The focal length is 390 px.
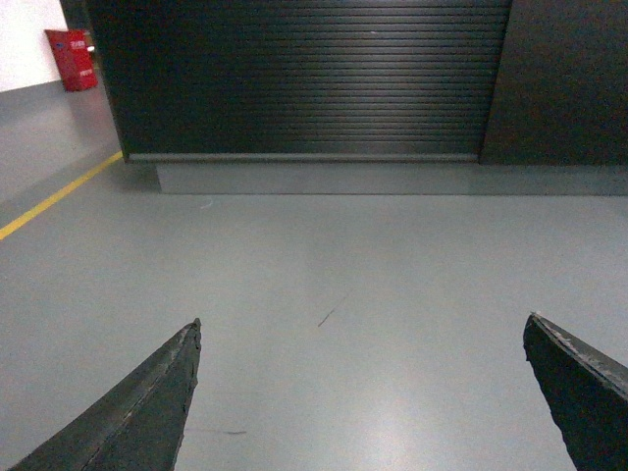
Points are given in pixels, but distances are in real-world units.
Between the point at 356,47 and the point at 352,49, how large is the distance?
0.014 m

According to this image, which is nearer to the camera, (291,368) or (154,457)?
(154,457)

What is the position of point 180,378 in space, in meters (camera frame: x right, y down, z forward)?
(-0.031, 0.030, 0.086)

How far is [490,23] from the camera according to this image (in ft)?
3.992

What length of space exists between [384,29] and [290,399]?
113.9cm

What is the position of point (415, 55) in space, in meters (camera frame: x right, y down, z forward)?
(0.305, -0.619, 1.290)

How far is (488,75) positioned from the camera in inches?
51.13

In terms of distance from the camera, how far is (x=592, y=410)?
75mm

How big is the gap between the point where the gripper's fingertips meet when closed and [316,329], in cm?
86.6

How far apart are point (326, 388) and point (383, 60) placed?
105.8 cm

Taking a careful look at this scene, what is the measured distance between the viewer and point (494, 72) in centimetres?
128.6

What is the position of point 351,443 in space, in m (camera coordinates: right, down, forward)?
(0.051, 0.356, 0.696)

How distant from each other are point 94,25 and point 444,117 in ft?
4.120

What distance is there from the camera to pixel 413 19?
48.64 inches

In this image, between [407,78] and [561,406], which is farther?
[407,78]

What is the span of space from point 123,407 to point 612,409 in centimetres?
8.9

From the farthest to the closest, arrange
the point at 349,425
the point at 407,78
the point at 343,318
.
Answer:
the point at 407,78 → the point at 343,318 → the point at 349,425

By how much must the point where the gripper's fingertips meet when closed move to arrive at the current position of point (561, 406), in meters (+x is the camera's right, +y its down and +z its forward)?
(0.042, 0.012, -0.018)

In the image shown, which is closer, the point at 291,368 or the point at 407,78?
the point at 291,368

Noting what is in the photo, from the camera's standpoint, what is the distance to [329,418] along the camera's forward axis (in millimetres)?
736

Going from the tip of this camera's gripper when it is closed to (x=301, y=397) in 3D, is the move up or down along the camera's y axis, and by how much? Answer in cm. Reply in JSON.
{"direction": "down", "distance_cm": 28.4}

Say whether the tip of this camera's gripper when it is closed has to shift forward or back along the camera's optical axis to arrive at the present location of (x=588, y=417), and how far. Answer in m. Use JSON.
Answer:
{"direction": "back", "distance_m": 0.025}

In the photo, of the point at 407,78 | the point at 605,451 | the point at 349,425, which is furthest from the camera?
the point at 407,78

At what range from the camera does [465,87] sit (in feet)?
4.347

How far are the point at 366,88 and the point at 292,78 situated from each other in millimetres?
259

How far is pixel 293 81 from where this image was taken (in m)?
1.375

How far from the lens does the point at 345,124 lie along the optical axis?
1436 millimetres
